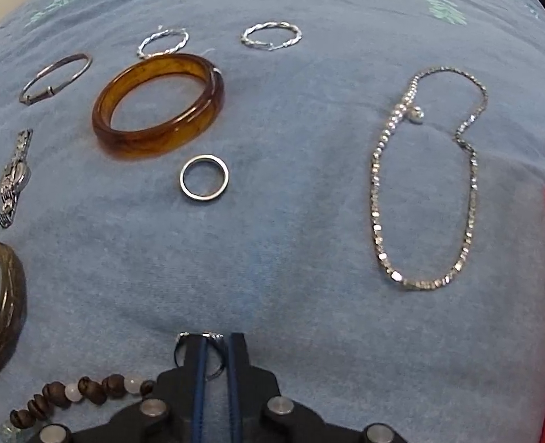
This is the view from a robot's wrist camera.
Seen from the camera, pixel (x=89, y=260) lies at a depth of 4.7 inches.
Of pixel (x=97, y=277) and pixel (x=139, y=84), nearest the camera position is pixel (x=97, y=277).
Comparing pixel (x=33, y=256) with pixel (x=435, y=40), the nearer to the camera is pixel (x=33, y=256).
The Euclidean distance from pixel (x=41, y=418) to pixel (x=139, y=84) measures 7.4 inches.
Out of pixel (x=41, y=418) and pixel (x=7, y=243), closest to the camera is pixel (x=41, y=418).
